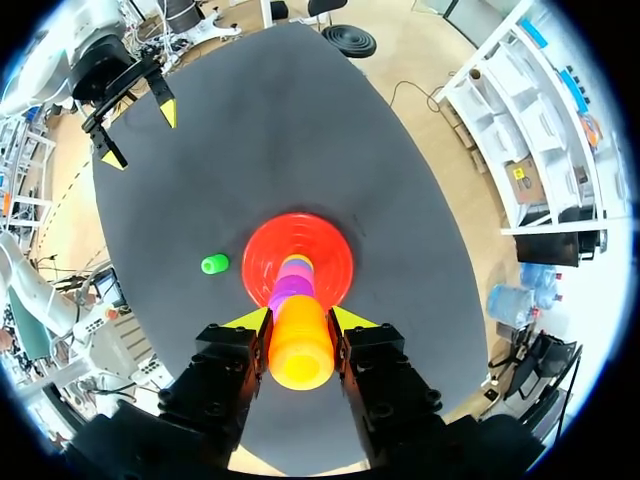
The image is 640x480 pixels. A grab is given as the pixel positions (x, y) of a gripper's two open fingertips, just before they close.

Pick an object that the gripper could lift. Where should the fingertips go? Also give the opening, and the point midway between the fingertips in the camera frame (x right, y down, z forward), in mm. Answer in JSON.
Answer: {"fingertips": [[213, 249], [221, 278]], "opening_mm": 46, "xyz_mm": [-139, 47, 302]}

